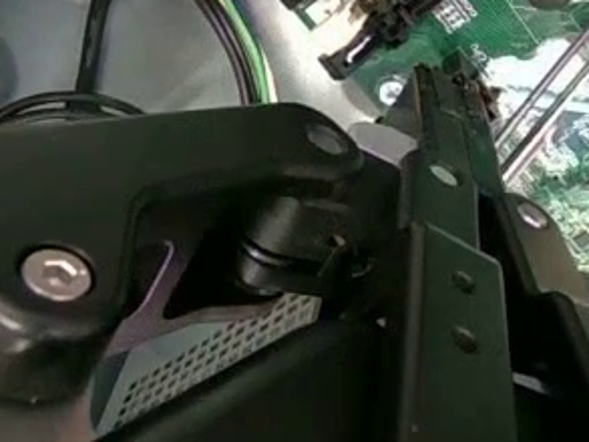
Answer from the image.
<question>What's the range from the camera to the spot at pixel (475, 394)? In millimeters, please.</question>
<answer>It's about 76 millimeters away.</answer>
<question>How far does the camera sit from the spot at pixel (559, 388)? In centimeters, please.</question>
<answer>9.1 centimeters, roughly.</answer>
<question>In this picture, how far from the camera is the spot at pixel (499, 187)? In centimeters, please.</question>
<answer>Approximately 13.1 centimeters.</answer>
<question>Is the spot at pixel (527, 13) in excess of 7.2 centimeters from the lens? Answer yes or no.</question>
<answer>yes</answer>
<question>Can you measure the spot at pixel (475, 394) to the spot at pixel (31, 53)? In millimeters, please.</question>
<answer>I get 168 millimeters.</answer>
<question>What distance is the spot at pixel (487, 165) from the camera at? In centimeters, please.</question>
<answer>Maybe 13.5 centimeters.</answer>
